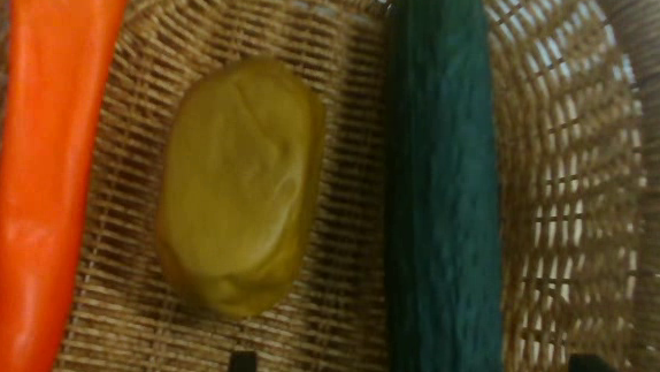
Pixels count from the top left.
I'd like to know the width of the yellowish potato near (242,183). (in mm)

Maybe 52 mm.

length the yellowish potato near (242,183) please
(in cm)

Roughly 8.8 cm at its longest.

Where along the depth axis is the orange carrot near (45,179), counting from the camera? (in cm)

Depth: 22.8 cm.

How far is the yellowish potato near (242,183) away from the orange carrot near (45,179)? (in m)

Roughly 0.066 m.

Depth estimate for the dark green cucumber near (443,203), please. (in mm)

Roughly 223 mm.

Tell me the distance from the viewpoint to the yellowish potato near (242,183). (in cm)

About 21.6 cm.

